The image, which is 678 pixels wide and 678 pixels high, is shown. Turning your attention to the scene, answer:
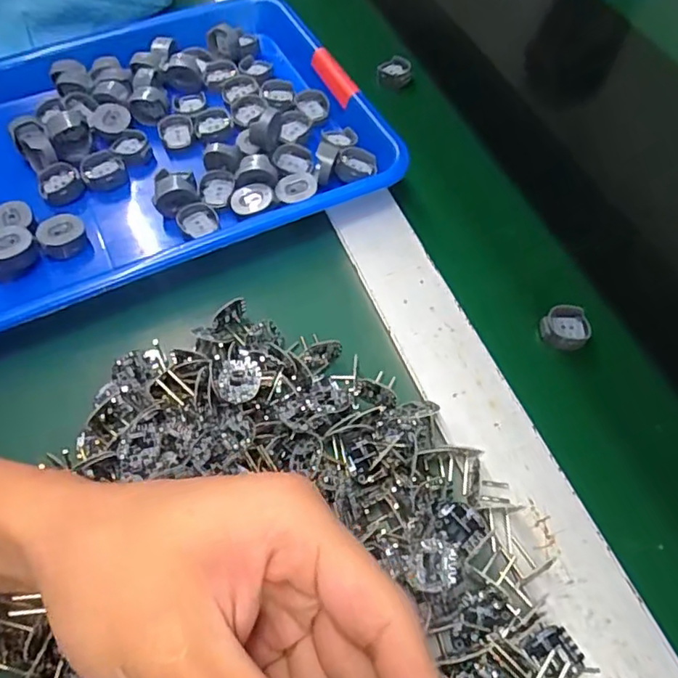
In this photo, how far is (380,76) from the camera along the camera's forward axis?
0.481 metres

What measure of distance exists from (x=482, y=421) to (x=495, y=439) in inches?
0.47

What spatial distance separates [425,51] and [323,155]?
1131mm

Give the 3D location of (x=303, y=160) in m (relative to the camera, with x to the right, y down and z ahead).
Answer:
(-0.025, -0.127, 0.400)

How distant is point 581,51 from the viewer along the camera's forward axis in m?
1.185

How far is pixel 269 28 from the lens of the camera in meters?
0.492

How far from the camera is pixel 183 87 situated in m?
0.449

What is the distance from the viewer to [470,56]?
135.2cm

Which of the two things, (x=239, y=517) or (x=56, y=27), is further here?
(x=56, y=27)

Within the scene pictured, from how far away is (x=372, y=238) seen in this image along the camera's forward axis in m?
0.384

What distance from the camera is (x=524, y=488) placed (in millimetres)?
292

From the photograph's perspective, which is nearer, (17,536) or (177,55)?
(17,536)

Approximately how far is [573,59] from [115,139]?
1126 mm

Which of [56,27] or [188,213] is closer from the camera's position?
[188,213]

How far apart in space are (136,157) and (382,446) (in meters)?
0.276

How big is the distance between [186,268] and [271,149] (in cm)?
10.5

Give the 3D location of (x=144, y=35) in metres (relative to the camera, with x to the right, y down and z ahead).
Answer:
(-0.156, -0.243, 0.451)

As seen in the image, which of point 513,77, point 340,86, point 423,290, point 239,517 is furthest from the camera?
point 513,77

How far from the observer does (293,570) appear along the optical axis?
0.147 metres

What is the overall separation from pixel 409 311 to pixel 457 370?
4.9 cm

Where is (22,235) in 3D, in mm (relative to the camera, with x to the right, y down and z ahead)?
(-196, -64, 348)

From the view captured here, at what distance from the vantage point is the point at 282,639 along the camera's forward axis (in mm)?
169

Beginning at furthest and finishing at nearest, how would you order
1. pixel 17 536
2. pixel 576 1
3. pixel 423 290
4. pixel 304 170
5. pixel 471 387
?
pixel 576 1
pixel 304 170
pixel 423 290
pixel 471 387
pixel 17 536
